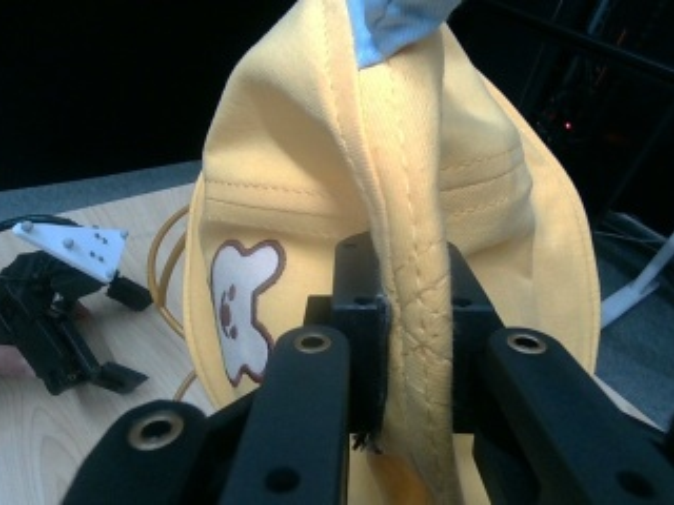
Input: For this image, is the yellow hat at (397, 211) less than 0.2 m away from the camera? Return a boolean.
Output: true
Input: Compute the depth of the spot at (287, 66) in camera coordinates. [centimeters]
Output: 9.6 cm
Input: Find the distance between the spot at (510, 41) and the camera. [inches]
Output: 48.7 in
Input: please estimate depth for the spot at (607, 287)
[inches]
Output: 63.2 in
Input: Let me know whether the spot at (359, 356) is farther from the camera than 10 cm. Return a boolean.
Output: false
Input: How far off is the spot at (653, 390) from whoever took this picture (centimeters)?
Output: 128.8 cm
